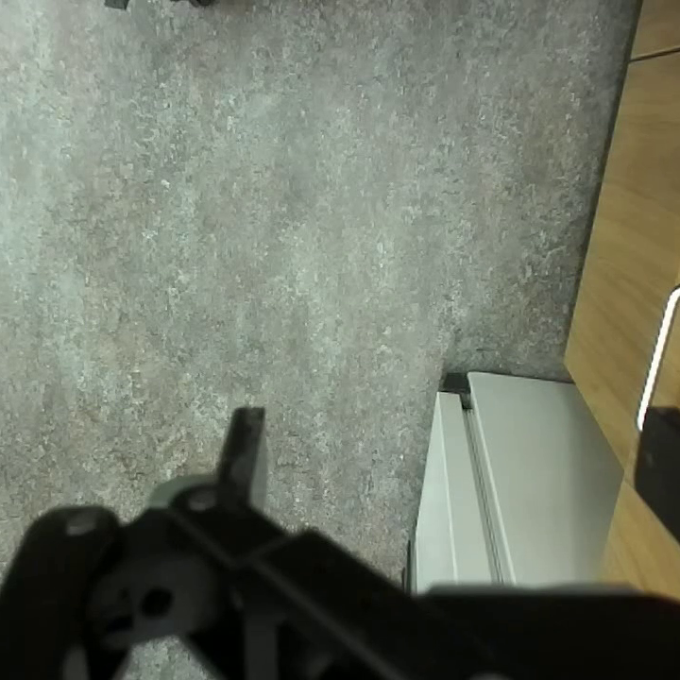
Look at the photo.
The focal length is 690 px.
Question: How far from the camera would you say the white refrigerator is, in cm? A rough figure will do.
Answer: 90 cm.

